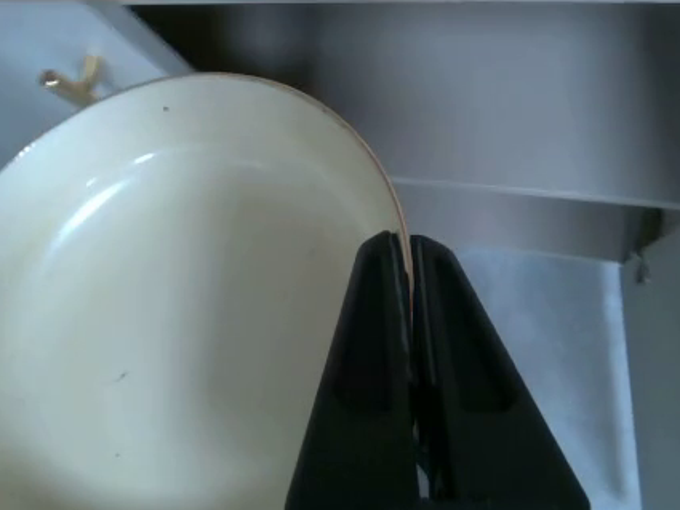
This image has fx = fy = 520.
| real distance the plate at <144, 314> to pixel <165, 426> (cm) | 3 |
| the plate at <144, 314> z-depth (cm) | 17 |
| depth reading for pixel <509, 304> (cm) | 86 |
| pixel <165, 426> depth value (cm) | 15 |
